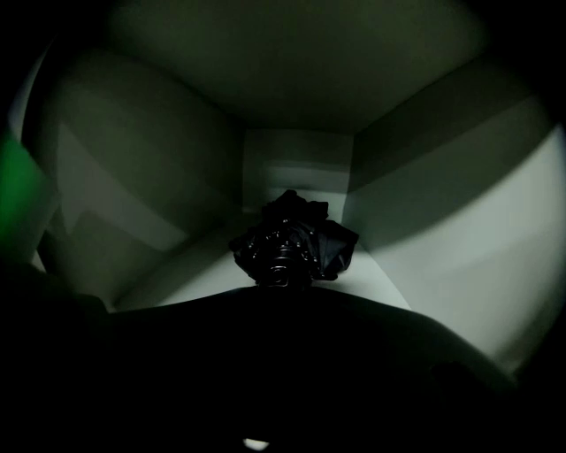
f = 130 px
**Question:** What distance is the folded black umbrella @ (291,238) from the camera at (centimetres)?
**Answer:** It's 12.3cm away.

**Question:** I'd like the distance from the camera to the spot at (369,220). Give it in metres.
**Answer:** Its depth is about 0.217m.

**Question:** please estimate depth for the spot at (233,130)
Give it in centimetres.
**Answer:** That's 25.7cm.

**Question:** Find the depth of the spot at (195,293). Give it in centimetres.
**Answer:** 10.9cm or so.

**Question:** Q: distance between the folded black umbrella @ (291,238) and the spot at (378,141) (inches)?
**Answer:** Approximately 9.2in.

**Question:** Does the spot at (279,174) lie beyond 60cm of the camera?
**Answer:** no

